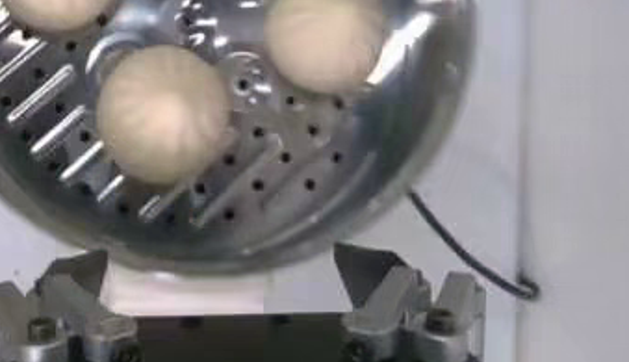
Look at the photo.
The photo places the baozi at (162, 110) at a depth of 29 centimetres.
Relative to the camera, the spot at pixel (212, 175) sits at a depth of 36 centimetres.
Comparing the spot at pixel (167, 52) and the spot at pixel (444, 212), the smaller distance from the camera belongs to the spot at pixel (167, 52).
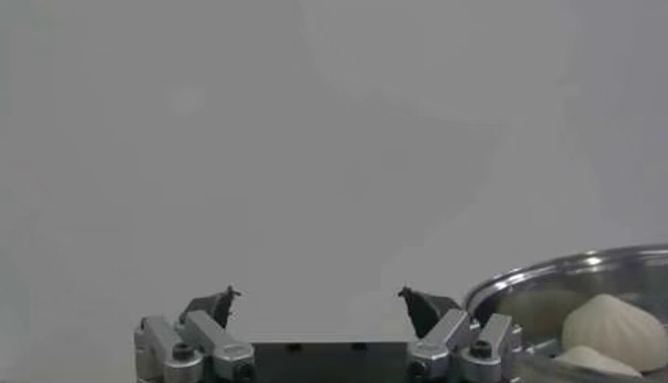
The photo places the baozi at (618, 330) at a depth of 37 centimetres.
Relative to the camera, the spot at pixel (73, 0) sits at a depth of 57 centimetres.
